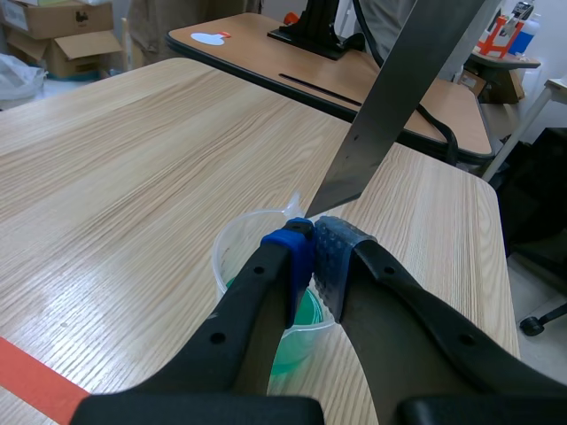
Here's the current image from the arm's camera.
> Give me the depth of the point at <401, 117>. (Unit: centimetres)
Approximately 14.7 cm.
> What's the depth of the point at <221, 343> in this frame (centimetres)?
Approximately 7.0 cm.
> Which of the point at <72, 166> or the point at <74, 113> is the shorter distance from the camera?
The point at <72, 166>.
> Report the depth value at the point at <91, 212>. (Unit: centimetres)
Approximately 31.3 cm.
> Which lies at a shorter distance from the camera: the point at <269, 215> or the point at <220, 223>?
The point at <269, 215>.
